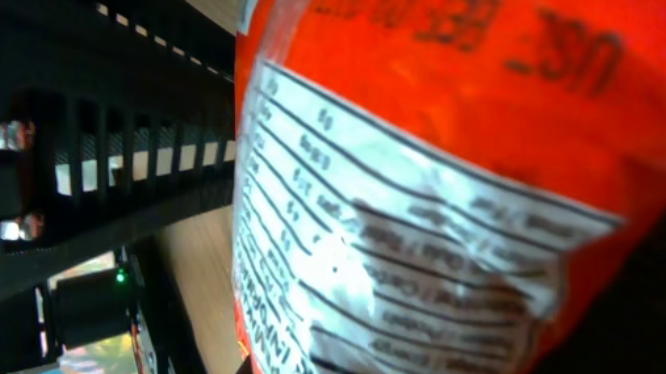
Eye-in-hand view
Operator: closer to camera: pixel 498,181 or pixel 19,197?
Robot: pixel 498,181
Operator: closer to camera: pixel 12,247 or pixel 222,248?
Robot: pixel 12,247
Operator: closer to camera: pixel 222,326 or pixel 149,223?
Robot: pixel 149,223
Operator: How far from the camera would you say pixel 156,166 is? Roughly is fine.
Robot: 9 cm
